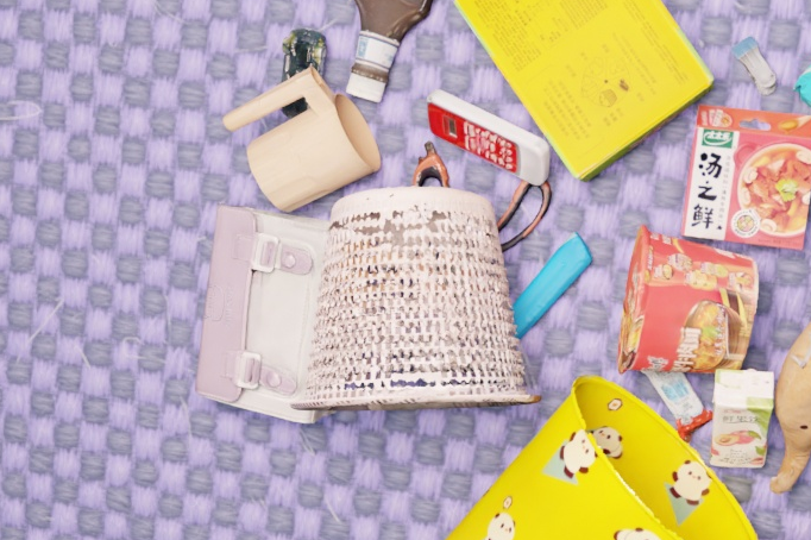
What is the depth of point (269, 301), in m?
1.041
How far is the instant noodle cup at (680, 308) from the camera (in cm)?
100.1
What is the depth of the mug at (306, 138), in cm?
105.9
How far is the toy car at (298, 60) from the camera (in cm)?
109.3
